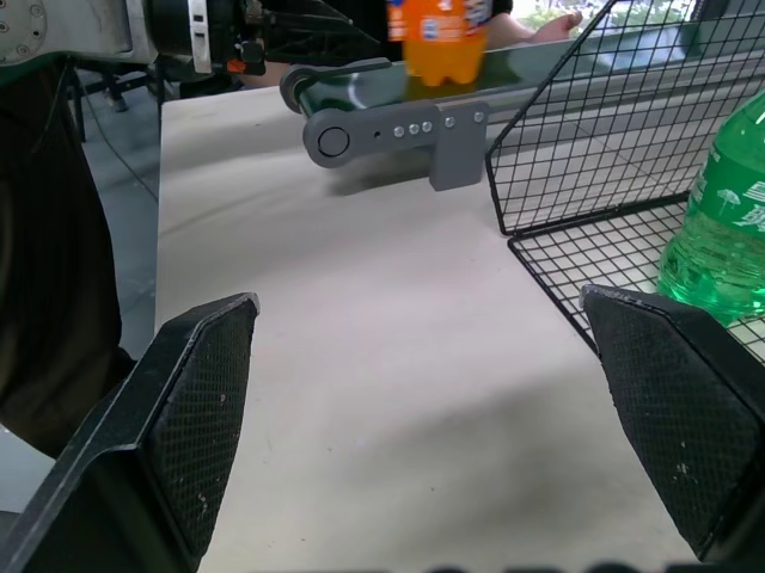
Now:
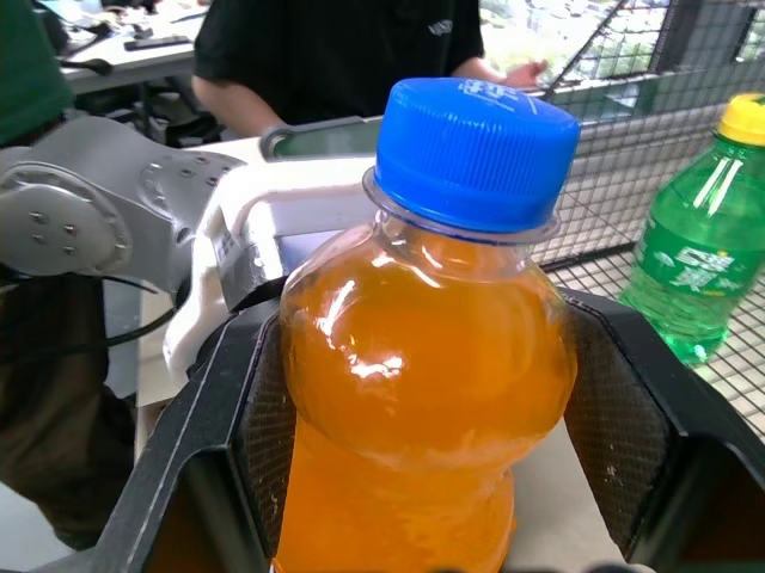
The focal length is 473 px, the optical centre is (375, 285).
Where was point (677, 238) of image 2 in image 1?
[746, 170]
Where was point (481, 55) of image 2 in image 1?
[509, 10]
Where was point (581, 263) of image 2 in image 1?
[622, 214]
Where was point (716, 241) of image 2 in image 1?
out of view
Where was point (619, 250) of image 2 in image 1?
[663, 202]
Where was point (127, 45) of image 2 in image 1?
out of view
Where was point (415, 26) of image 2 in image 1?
out of view
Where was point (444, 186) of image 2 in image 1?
out of view
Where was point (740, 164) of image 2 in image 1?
out of view
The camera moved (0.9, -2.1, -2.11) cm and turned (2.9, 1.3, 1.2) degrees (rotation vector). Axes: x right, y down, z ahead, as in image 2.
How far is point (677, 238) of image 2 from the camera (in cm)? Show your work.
Same point in image 1: (746, 170)
Lens distortion: small
With the camera's turn undone = (746, 170) rotated by (-2.9, -1.3, -1.2) degrees = (723, 189)
Disparity in y = 189 - 238 = -49 px
Pixels from centre = 189 - 285 = -96 px
Depth = (focal length * move down - pixels from centre * move ahead) / disparity = (473 * (-2.1) - (-96) * (-2.11)) / (-49) = (-993.3 - 202.56) / (-49) = -1195.86 / (-49) = 24.4 cm
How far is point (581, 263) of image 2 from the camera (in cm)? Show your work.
Same point in image 1: (622, 214)
Lens distortion: small
With the camera's turn undone = (622, 214) rotated by (-2.9, -1.3, -1.2) degrees = (606, 234)
Disparity in y = 234 - 263 = -29 px
Pixels from centre = 234 - 285 = -51 px
Depth = (focal length * move down - pixels from centre * move ahead) / disparity = (473 * (-2.1) - (-51) * (-2.11)) / (-29) = (-993.3 - 107.61) / (-29) = -1100.91 / (-29) = 38.0 cm
